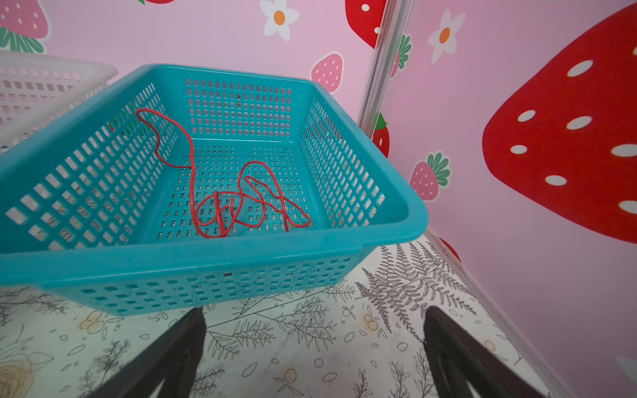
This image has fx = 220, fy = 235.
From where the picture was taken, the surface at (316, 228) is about 270 mm away.
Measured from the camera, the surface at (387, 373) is 170 mm away.
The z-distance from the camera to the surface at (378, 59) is 431 mm.
